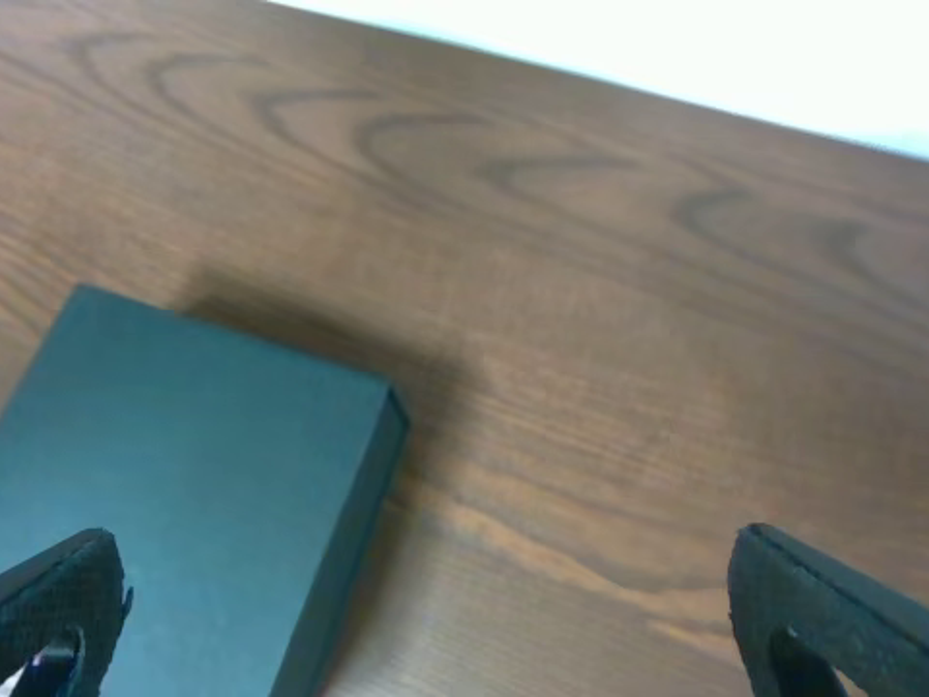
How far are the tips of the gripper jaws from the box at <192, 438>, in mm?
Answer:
254 mm.
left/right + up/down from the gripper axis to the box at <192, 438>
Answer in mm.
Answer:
116 mm left and 106 mm down.
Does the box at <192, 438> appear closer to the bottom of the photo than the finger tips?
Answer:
No.
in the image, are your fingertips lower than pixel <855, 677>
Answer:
No.
